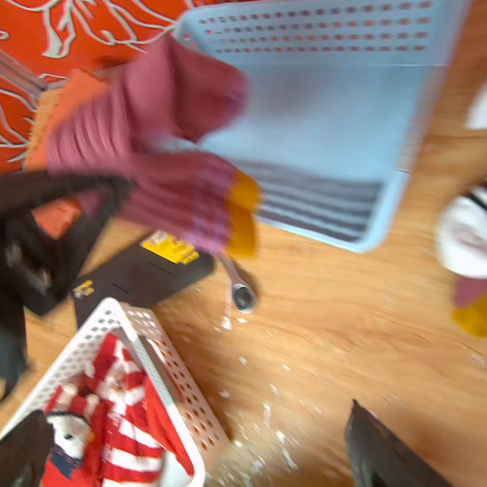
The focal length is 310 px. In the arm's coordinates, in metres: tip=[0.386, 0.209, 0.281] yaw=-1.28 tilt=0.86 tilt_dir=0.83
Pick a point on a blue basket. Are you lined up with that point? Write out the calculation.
Blue basket: at (343, 59)
Spot straight below the gripper: (332, 362)
Offset right in the image ≈ 0.044 m
Offset up in the image ≈ 0.306 m
Image right, in the arm's axes = (cos(yaw), sin(yaw)) = (cos(-1.28), sin(-1.28)) = (0.287, -0.958)
Image up, in the arm's axes = (-sin(yaw), cos(yaw)) = (0.958, 0.287)
Move = offset right × image right + offset up × image up = 0.044 × (0.287, -0.958) + 0.306 × (0.958, 0.287) = (0.306, 0.046) m
Target = tip + move = (0.386, 0.209) + (0.306, 0.046) = (0.692, 0.255) m
Distance to move = √(0.306² + 0.046²) = 0.309 m
Lined up (within 0.02 m)? 0.309 ≥ 0.02, so no
